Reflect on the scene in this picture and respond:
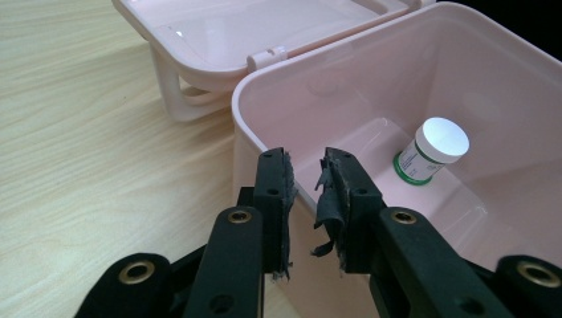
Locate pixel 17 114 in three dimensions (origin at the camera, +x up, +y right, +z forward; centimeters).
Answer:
(3.8, -22.7, 24.6)

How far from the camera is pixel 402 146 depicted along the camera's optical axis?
0.298 m

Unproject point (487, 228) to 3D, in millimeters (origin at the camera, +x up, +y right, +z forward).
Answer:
(-64, 190, 262)

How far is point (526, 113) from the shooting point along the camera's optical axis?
8.52 inches

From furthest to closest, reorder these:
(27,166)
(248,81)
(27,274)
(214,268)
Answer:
1. (27,166)
2. (27,274)
3. (248,81)
4. (214,268)

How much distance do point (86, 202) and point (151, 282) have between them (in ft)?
0.662

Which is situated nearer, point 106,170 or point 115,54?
point 106,170

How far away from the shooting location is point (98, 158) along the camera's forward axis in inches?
9.30

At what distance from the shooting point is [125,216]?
21.4 cm

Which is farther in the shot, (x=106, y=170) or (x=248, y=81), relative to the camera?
(x=106, y=170)

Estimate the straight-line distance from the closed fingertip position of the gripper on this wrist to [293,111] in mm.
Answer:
79

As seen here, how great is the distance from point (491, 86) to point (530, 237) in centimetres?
13.9

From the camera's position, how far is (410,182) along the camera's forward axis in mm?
272

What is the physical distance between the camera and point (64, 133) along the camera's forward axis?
243 millimetres

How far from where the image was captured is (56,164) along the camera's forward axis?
227 mm

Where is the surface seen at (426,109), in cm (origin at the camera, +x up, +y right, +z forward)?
(4.9, 14.1, 27.9)

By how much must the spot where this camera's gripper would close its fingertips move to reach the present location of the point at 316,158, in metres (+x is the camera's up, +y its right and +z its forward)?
(0.008, 0.023, 0.151)

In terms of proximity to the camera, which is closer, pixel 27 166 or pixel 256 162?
pixel 256 162

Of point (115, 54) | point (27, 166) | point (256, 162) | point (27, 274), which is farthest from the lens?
point (115, 54)

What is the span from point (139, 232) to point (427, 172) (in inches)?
9.54

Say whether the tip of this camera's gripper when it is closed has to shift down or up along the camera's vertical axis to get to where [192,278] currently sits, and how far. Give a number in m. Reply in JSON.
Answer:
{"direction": "down", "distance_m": 0.020}

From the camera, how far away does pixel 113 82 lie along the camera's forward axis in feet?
0.927

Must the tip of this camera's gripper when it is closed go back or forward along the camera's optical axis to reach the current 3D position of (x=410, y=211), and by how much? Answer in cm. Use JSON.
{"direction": "back", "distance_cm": 4.1}

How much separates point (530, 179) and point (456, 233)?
72 mm

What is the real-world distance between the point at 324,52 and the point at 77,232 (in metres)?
0.207

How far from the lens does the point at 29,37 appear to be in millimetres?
297
